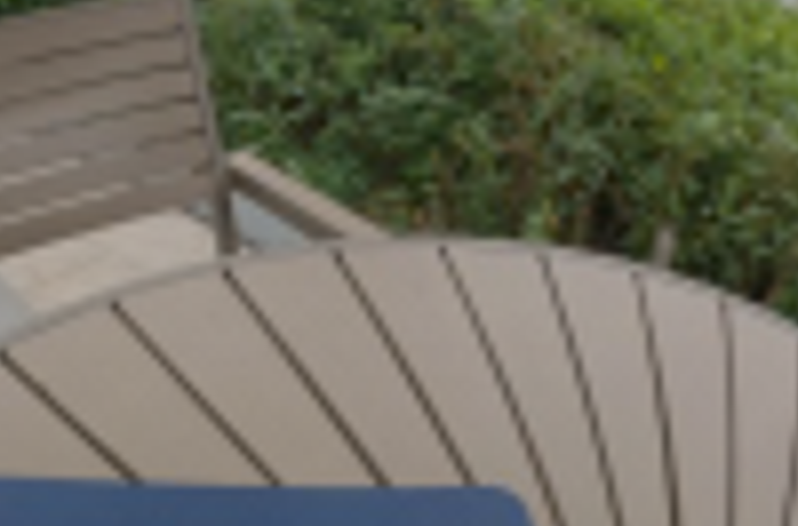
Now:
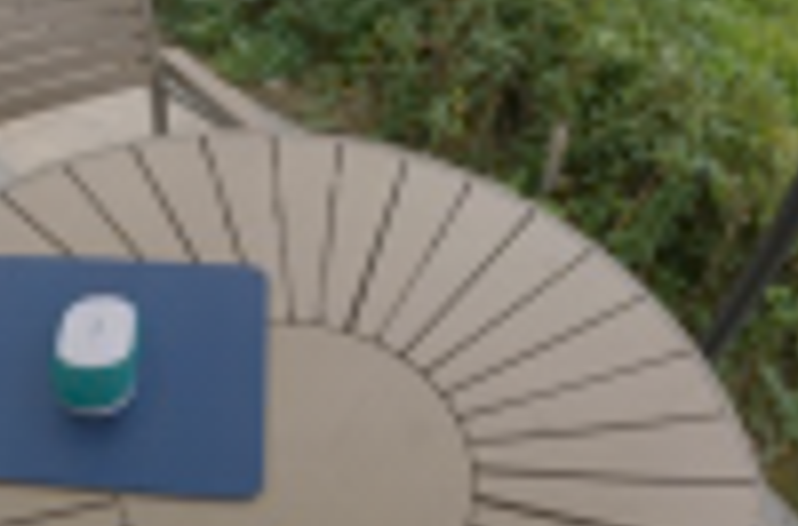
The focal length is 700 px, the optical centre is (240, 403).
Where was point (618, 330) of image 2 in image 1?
out of view
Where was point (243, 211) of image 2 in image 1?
[434, 370]
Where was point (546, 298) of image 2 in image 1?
out of view
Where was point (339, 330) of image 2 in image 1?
out of view
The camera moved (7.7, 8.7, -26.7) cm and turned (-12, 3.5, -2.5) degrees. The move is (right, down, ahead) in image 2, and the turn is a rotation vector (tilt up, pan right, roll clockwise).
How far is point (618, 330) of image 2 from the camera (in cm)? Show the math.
In image 1: out of view, so can't triangulate
Depth ≈ 55.5 cm
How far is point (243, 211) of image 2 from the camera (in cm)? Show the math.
In image 1: (434, 370)
Lens distortion: small
With the camera's turn undone = (434, 370) rotated by (12, -3.5, 2.5) degrees = (398, 229)
Disparity in x = 398 − 243 = 155 px
Pixels from centre = 398 − 240 = 158 px
Depth = (focal length × move right − pixels from centre × move ahead) ÷ disparity = (700 × 7.7 − 158 × (-26.7)) ÷ 155 = (5390 − (-4218.6)) ÷ 155 = 9608.6 ÷ 155 = 62.0 cm
